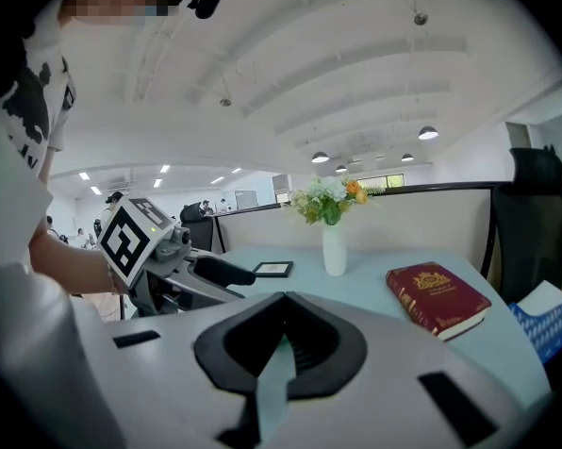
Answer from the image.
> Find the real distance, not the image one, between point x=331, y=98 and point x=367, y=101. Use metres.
0.967 m
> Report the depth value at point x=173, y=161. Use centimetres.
222.0 cm
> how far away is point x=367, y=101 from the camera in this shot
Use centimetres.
263.6 cm
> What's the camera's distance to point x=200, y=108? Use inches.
93.6 in
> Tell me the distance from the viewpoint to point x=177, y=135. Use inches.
84.1 in
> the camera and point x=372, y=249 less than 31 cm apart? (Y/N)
N
